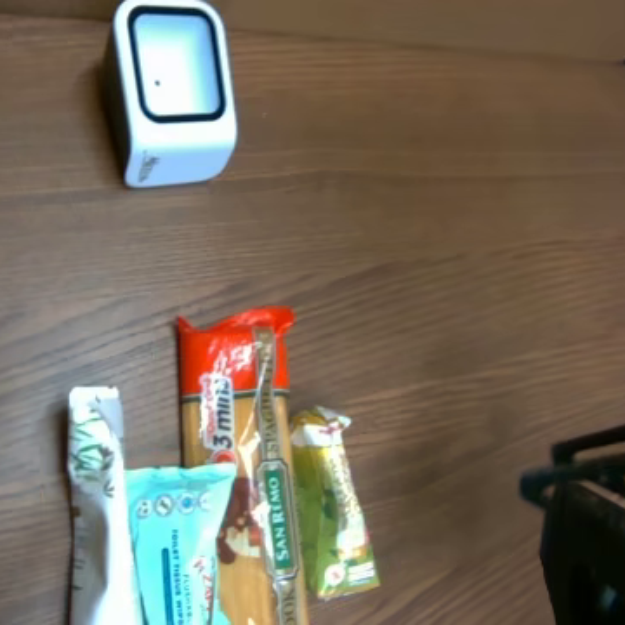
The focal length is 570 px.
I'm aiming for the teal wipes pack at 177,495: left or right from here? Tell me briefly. To line up with the teal wipes pack at 177,495, the gripper must shift left.
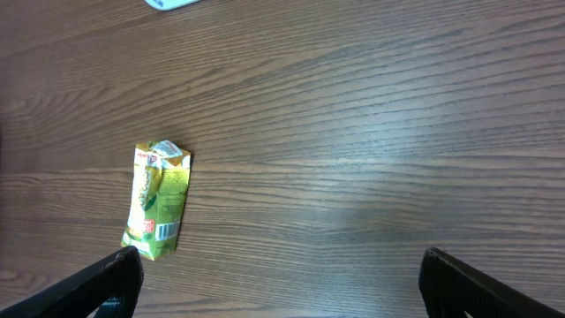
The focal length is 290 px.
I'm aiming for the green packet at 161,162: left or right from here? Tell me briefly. To line up with the green packet at 161,162, the gripper must shift left.
